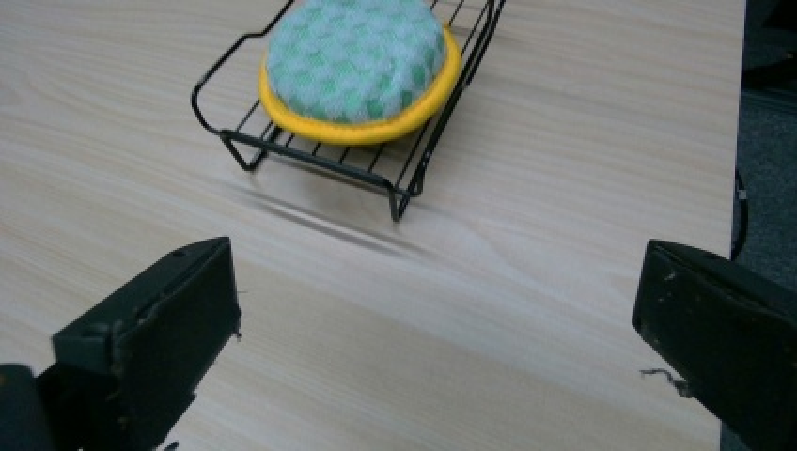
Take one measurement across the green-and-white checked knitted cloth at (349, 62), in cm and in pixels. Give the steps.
True size: about 9.8 cm
Endpoints: (267, 62), (442, 62)
Apparent size = 442 - 267 = 175 px
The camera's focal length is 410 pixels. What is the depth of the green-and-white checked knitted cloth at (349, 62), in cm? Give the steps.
Distance from the camera = focal length * true size / apparent size = 410 * 9.8 / 175 = 23.0 cm
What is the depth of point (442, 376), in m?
0.21
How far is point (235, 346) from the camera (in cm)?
22.0
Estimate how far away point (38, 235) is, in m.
0.26
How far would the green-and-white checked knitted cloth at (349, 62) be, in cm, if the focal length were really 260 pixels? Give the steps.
Distance from the camera = focal length * true size / apparent size = 260 * 9.8 / 175 = 14.6 cm
